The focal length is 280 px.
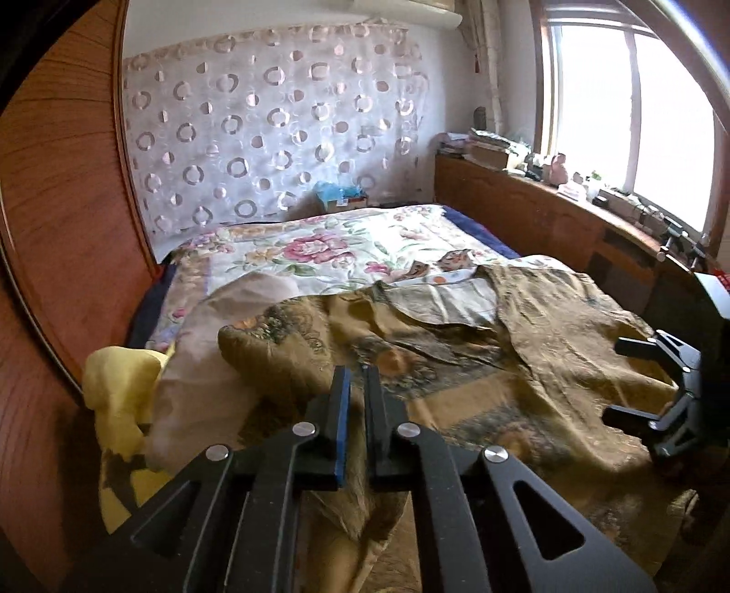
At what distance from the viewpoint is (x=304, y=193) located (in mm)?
1883

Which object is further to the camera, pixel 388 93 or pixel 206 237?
pixel 388 93

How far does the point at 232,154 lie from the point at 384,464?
199.2cm

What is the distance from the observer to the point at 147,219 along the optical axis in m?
1.540

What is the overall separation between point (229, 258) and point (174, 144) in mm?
1161

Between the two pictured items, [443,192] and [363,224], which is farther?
[443,192]

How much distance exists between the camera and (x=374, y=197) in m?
2.057

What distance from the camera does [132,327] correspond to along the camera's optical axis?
69.2 cm

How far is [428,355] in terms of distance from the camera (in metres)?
0.290

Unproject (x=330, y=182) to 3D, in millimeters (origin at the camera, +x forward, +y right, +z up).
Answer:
(1904, -198, 899)

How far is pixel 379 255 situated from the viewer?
40.83 inches

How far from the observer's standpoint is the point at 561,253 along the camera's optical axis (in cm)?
125.9

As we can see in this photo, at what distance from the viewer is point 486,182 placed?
5.393 feet

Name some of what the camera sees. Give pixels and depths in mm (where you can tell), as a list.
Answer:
- pale pink cloth (205, 347): 269 mm
- cluttered wooden ledge (524, 205): 1412 mm
- yellow cloth (119, 388)
- floral bedspread (329, 247): 1102 mm

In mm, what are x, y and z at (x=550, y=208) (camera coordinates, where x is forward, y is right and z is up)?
(1237, 1081, 548)

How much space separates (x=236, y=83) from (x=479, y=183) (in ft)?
5.825

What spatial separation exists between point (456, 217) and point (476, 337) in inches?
48.24

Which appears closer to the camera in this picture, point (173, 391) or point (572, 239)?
point (173, 391)
